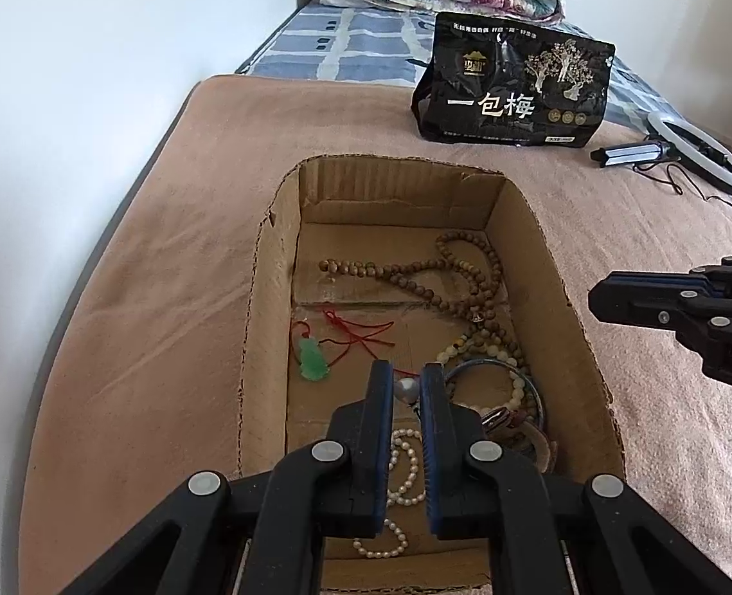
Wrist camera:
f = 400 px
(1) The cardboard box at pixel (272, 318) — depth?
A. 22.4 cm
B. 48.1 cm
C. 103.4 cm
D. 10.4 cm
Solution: A
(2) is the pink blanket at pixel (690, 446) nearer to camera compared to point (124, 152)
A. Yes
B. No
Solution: A
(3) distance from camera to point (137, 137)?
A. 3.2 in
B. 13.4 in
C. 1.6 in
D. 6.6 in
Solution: B
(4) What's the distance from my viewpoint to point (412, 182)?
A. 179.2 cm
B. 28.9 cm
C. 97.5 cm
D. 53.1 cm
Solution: B
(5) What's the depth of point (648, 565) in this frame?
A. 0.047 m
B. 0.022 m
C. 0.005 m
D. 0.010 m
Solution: A
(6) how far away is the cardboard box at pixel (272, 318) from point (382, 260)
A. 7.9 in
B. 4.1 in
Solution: B
